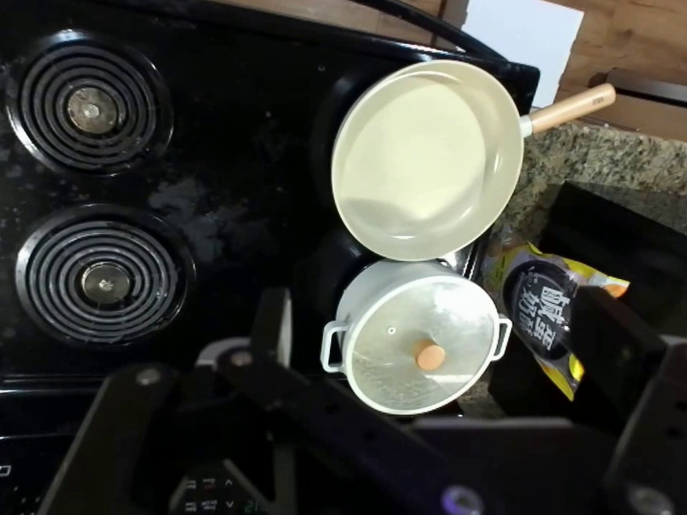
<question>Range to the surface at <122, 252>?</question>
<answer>Its depth is about 726 millimeters.</answer>
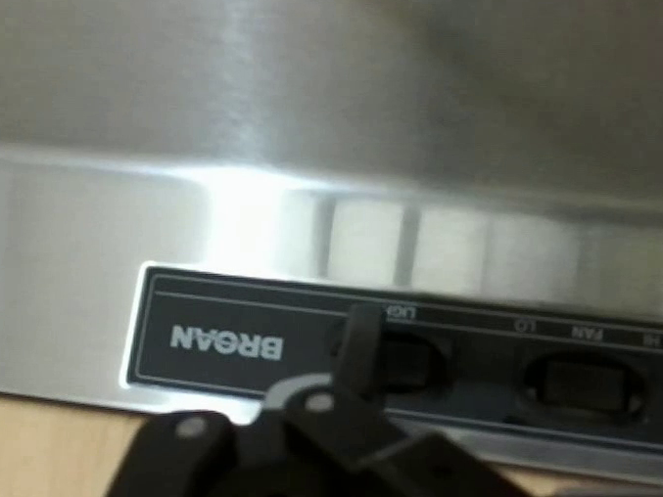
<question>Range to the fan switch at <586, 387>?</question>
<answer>Its depth is about 153 millimeters.</answer>
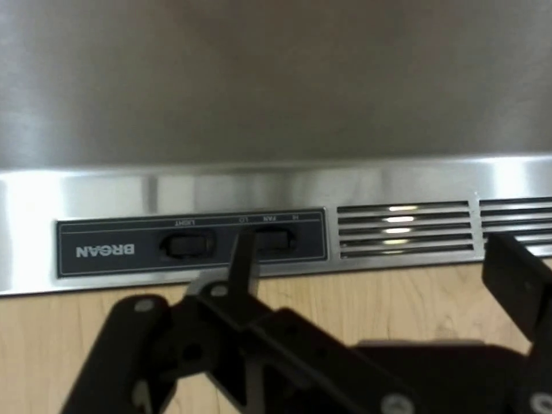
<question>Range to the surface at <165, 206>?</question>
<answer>Its depth is about 232 millimeters.</answer>
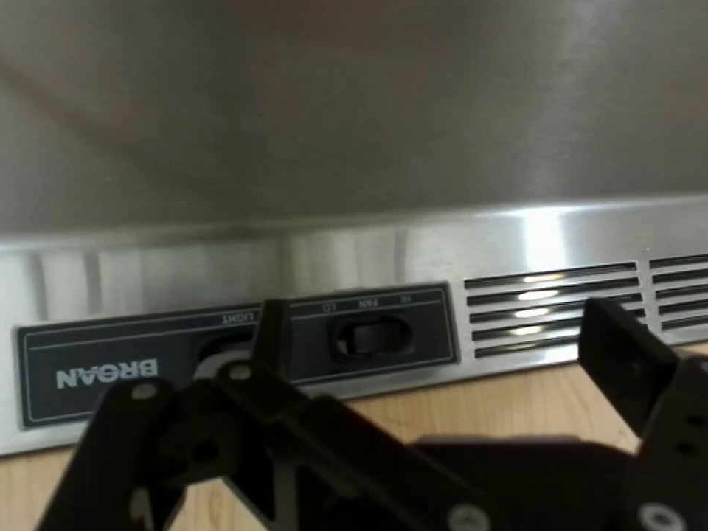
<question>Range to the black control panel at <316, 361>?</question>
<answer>Its depth is about 186 millimeters.</answer>
